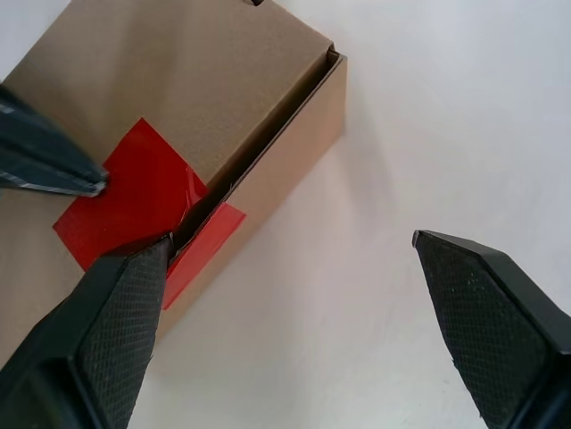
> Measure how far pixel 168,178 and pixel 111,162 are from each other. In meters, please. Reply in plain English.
I get 0.02 meters.
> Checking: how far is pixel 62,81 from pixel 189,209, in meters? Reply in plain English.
The distance is about 0.07 meters.
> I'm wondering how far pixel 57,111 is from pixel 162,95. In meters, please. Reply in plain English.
roughly 0.04 meters
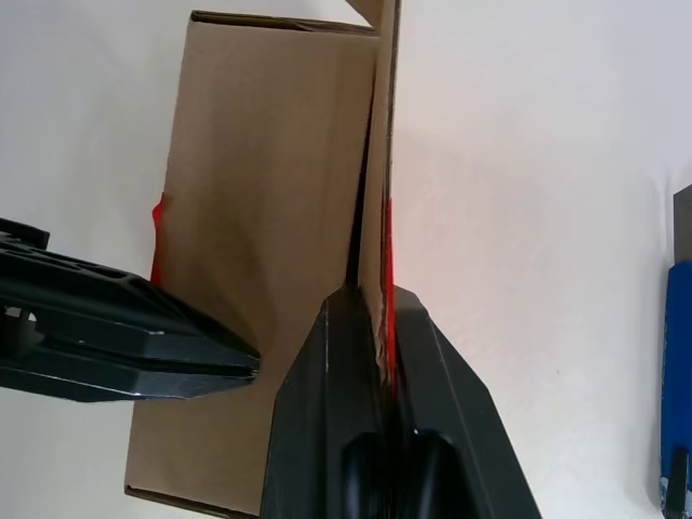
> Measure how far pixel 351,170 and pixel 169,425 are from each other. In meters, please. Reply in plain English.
I get 0.09 meters.
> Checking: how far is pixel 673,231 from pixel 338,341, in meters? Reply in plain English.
The distance is about 0.21 meters.
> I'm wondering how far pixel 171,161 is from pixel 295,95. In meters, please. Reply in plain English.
roughly 0.04 meters
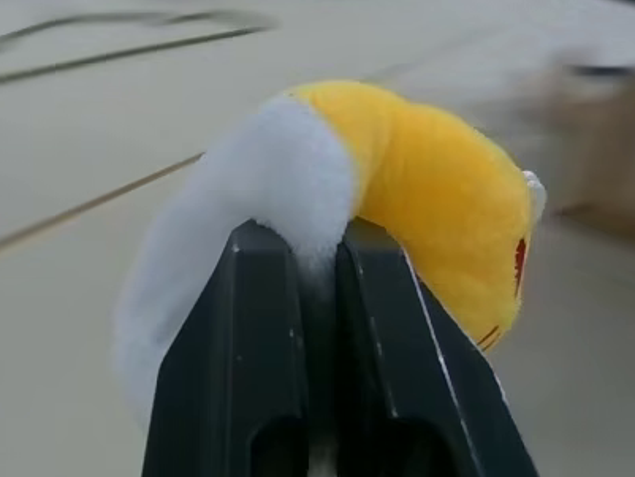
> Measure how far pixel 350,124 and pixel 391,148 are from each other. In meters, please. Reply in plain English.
I get 0.01 meters.
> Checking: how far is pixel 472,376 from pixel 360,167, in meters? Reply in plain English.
The distance is about 0.04 meters.
